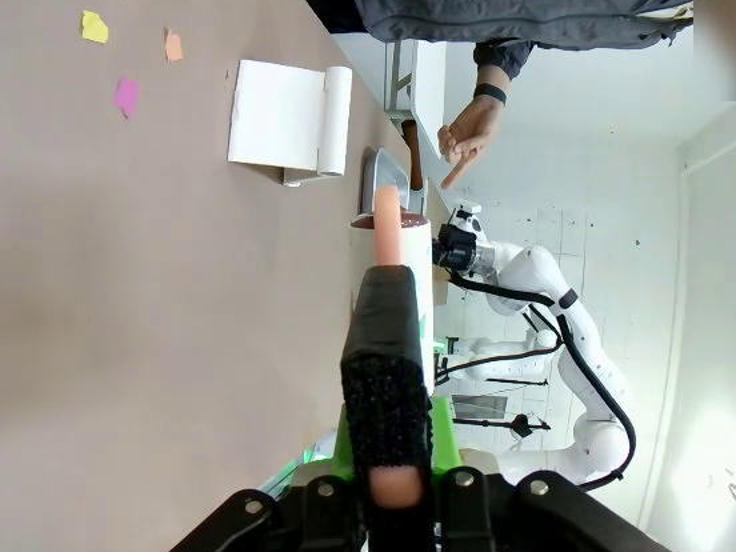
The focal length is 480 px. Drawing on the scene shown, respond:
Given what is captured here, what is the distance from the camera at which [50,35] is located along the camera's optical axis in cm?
21.5

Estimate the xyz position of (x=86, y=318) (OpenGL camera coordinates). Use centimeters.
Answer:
(-18.3, -2.4, -27.5)

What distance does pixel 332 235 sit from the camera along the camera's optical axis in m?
0.713

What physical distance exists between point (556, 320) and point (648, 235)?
125.97 inches

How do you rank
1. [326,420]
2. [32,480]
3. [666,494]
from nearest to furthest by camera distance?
1. [32,480]
2. [326,420]
3. [666,494]

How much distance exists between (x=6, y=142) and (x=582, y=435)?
986 millimetres

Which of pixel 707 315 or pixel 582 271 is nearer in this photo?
pixel 707 315

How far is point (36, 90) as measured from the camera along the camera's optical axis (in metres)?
0.216

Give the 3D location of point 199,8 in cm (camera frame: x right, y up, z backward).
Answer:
(-14.4, 22.7, -35.0)

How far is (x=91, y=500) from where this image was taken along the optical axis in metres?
0.268

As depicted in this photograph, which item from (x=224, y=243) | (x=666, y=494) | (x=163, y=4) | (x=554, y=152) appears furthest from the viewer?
(x=554, y=152)

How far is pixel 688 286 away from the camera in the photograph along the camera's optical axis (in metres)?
3.134

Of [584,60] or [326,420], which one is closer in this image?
[326,420]

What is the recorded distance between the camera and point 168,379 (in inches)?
14.19

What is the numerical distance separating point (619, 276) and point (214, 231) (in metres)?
3.814

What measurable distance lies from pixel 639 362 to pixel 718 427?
43.26 inches

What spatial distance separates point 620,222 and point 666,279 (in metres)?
0.600

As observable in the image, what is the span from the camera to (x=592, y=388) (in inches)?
32.97

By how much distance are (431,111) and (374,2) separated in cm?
91.5

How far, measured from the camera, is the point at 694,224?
3.053 m

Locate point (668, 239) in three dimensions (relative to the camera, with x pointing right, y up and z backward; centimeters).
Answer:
(240.6, 33.0, -335.2)

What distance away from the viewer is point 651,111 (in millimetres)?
2824

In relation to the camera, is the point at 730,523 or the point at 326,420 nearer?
the point at 326,420
